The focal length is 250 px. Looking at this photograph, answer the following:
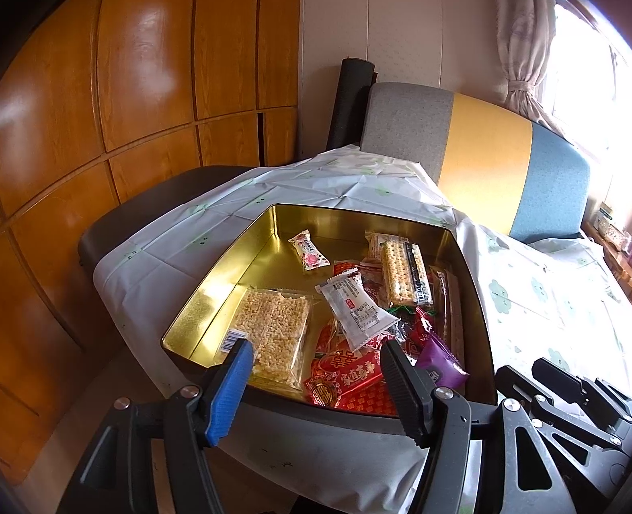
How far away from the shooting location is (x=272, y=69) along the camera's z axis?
3.310 feet

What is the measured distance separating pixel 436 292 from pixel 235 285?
0.244 meters

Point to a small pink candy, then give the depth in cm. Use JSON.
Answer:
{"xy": [308, 250], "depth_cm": 33.8}

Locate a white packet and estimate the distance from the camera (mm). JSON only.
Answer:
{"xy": [358, 314], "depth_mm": 219}

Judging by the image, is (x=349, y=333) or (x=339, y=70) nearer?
(x=349, y=333)

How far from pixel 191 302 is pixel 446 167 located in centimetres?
103.9

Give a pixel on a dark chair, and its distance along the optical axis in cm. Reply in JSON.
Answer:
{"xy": [157, 189], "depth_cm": 63.8}

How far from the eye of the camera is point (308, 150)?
1.463 metres

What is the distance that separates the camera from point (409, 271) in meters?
0.265

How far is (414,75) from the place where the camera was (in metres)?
0.944

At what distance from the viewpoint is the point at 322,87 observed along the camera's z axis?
121.6 cm

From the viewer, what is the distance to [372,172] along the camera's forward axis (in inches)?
27.87

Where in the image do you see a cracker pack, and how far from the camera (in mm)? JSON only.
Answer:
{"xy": [404, 274], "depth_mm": 262}

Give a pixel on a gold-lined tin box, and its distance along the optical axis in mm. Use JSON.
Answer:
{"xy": [221, 278], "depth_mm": 266}

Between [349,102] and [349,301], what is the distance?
115.0 cm

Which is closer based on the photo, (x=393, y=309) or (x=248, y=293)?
(x=393, y=309)

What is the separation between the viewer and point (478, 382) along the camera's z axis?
0.524ft

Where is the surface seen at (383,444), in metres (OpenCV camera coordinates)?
(0.055, 0.151, 0.152)

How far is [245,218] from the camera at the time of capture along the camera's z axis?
0.448 metres

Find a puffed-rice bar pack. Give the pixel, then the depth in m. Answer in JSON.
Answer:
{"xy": [273, 330], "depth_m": 0.222}

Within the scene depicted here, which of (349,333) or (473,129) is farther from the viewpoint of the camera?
(473,129)

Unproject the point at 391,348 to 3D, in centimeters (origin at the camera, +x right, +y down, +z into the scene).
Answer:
(3.4, 4.1, 10.3)
